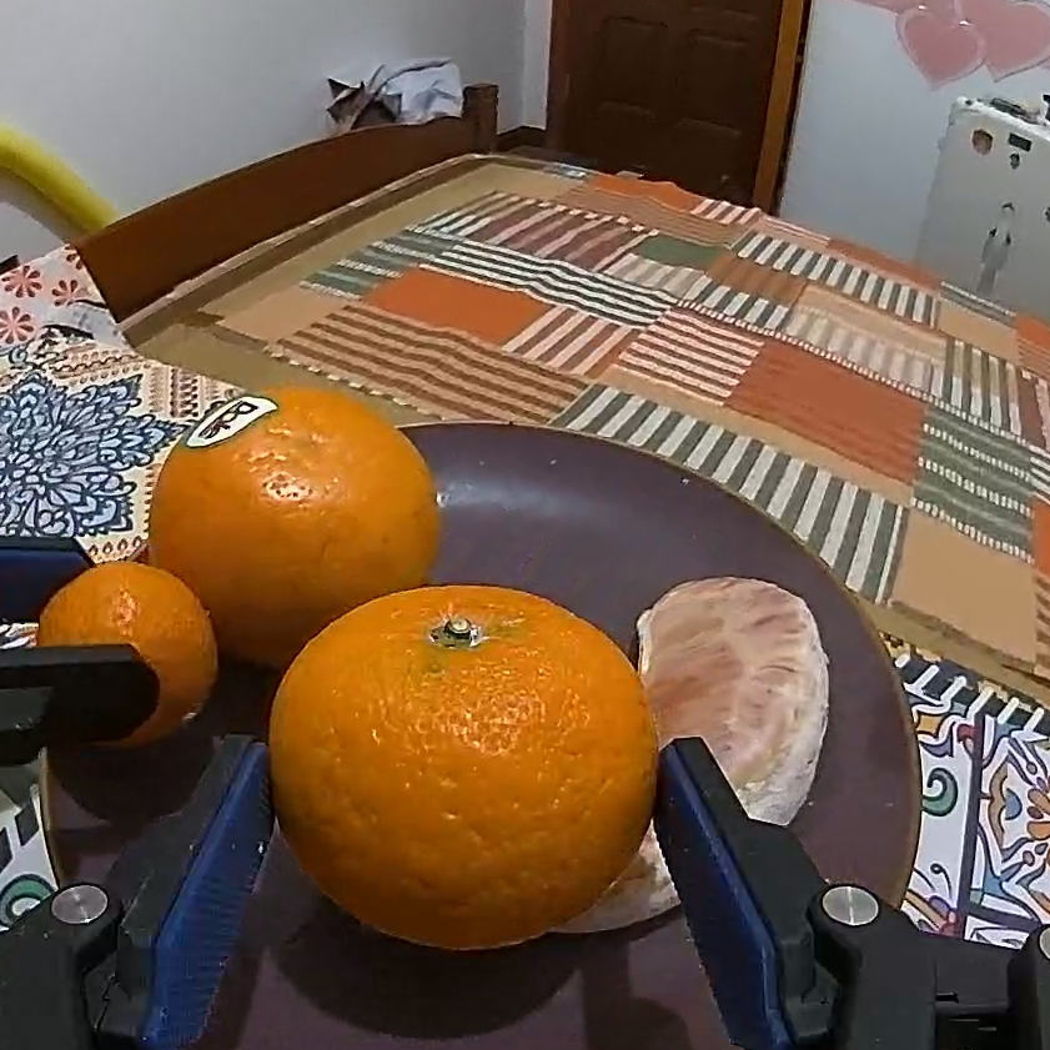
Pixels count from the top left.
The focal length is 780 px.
Tell me if the mandarin near [462, 743] is up or down from the dark round plate near [558, 1041] in this photo.
A. down
B. up
Answer: B
Is the mandarin near [462, 743] narrower than 10 centimeters or not?
A. No
B. Yes
Answer: B
